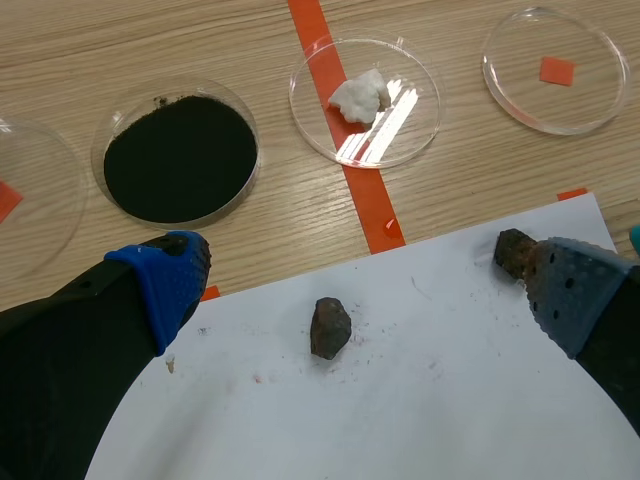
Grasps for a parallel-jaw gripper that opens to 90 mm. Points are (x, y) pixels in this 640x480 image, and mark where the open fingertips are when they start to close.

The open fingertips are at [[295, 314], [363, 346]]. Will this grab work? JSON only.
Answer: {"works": true}

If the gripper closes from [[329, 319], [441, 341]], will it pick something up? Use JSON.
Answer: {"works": false, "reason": "finger_hits_object"}

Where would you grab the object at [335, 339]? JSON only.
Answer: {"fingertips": [[290, 319], [372, 338]]}

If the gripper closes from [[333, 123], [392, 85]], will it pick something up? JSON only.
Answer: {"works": true}

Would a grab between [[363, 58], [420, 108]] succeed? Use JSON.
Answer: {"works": false, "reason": "slips"}

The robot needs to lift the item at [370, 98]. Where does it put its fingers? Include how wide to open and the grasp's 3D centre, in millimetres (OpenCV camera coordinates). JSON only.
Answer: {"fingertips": [[328, 70], [398, 140]], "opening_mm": 62, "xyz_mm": [23, -85, 233]}

